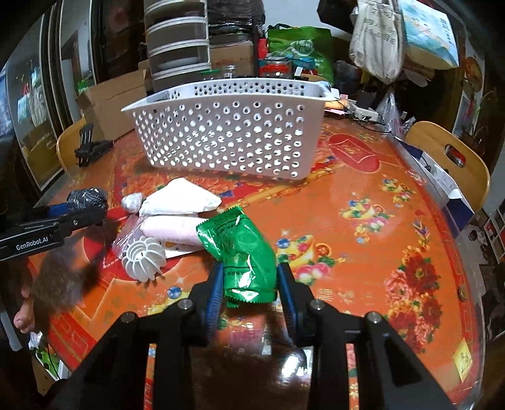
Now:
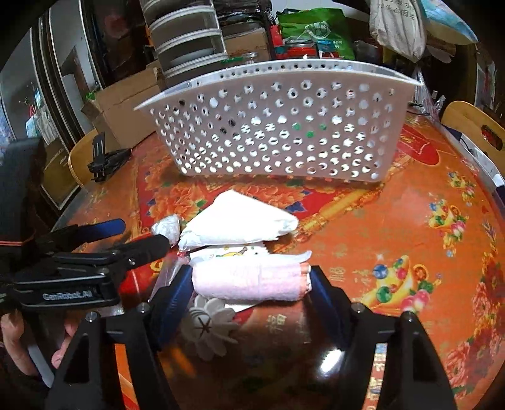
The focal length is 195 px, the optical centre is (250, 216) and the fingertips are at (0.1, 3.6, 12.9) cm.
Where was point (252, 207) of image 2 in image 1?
[191, 189]
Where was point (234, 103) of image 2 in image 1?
[188, 115]
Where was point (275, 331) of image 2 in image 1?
[192, 272]
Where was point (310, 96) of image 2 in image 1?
[238, 112]
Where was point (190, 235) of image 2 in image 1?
[147, 205]
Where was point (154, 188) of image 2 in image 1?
[128, 175]
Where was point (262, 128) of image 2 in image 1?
[206, 134]
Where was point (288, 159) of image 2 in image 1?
[225, 157]
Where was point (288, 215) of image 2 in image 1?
[217, 197]
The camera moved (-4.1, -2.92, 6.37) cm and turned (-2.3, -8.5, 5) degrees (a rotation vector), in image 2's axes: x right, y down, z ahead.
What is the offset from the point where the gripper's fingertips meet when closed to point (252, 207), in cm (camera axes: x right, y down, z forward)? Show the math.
Match in image 1: (191, 189)
Lens distortion: too large to triangulate
Estimated depth ≈ 16.5 cm
Right of the camera = (x - centre x) · depth / focal length = (252 - 250) · 16.5 / 195 = 0.2 cm
Down from the camera = (y - centre y) · depth / focal length = (207 - 216) · 16.5 / 195 = -0.8 cm
From the fingertips = (right, down, depth) - fingertips = (0.2, -0.8, 16.5) - (0.1, 3.6, 12.9) = (0.1, -4.4, 3.6) cm
Is that point where the fingertips would close? no
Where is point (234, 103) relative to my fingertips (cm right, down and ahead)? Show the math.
Match in image 1: (188, 115)
Lens distortion: too large to triangulate
Estimated depth ≈ 14.6 cm
Right of the camera ≈ -1.4 cm
Down from the camera ≈ -9.7 cm
From the fingertips = (right, down, depth) - fingertips = (-1.4, -9.7, 14.6) - (0.1, 3.6, 12.9) = (-1.5, -13.3, 1.7) cm
Is that point where the fingertips would close? no
